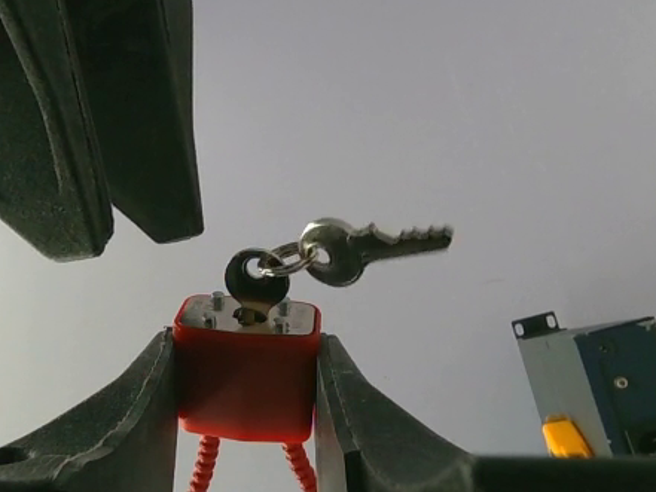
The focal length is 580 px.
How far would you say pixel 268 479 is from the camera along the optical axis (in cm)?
64.8

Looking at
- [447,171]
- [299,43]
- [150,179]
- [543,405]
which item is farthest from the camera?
[299,43]

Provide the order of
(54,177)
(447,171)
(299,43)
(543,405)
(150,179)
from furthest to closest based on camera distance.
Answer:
(299,43), (447,171), (543,405), (150,179), (54,177)

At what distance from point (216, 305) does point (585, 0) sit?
2.338ft

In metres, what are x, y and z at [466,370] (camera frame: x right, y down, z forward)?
(0.148, 0.135, 0.638)

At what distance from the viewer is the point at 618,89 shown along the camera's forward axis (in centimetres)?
67.3

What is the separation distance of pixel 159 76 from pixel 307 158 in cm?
59.5

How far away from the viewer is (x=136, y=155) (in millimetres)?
143

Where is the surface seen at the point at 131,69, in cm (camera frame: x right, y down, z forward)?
(-4.8, -4.3, 14.1)

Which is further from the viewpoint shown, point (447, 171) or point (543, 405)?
point (447, 171)

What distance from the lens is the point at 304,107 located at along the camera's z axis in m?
0.75

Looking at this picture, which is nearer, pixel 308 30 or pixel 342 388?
pixel 342 388

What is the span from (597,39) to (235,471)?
25.24 inches

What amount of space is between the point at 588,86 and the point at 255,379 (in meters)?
0.66

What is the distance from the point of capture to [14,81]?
0.10 meters

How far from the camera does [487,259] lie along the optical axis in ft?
2.16

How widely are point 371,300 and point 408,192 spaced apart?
0.440 feet

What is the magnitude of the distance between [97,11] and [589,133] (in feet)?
2.07

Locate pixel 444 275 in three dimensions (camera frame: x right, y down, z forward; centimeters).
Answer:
(12.9, 3.4, 66.5)

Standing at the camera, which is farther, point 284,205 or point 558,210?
point 284,205

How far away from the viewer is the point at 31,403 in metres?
0.72

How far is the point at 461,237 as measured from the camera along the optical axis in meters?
0.67

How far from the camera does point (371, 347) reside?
66.4 cm
